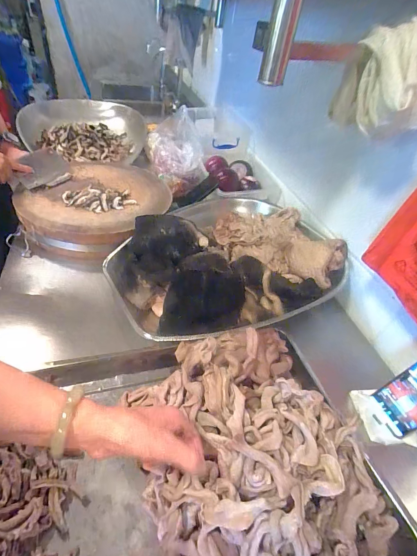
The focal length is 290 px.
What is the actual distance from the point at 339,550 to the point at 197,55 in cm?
204.8

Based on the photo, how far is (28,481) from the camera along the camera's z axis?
37.7 centimetres

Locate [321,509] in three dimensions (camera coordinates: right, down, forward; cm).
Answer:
(14.6, 30.1, 37.9)

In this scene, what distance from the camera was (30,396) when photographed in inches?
9.95

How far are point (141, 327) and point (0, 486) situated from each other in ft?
1.00

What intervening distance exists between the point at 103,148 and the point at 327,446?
1276 mm

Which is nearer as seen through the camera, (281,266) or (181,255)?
(181,255)

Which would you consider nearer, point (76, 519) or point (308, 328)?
point (76, 519)

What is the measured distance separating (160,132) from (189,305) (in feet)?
3.17

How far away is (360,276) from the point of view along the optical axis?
680 mm

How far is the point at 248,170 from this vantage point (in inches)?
44.55

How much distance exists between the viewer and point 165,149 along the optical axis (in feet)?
3.78

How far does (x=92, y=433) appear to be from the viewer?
0.26 m

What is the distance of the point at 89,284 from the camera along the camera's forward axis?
70.9 centimetres

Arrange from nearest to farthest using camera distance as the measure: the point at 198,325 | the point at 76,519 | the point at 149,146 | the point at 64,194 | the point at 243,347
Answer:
the point at 76,519 < the point at 243,347 < the point at 198,325 < the point at 64,194 < the point at 149,146

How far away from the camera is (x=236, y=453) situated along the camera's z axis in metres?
0.36

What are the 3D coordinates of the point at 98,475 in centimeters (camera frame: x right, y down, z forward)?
(-16.3, 29.0, 40.8)

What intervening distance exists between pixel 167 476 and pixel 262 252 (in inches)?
20.43

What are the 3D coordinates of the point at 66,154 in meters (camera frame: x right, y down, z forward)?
(-0.578, -0.496, 1.171)

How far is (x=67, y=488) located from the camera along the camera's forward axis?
38.3 centimetres

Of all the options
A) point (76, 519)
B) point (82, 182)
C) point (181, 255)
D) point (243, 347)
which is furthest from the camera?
point (82, 182)

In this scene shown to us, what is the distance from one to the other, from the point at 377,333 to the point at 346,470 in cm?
32.8

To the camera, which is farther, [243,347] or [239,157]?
[239,157]
